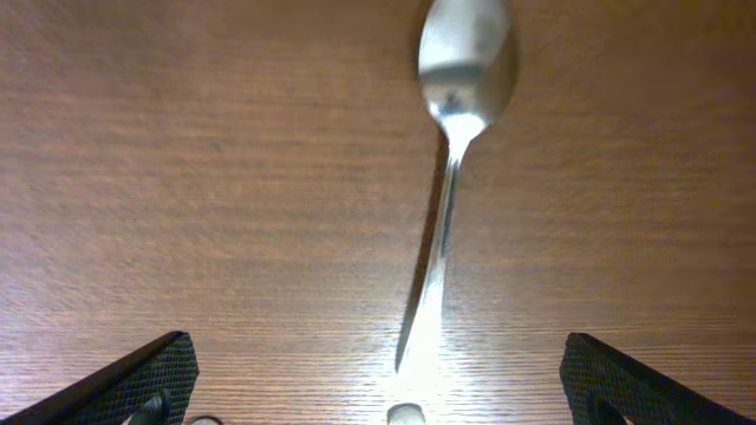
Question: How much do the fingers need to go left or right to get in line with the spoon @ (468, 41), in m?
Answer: 0.04 meters right

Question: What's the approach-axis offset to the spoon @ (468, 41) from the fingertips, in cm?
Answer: ~9 centimeters

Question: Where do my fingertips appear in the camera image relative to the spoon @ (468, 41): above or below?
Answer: below

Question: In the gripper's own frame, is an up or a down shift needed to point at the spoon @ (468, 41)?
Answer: up

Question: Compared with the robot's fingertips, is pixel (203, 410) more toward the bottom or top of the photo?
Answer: bottom

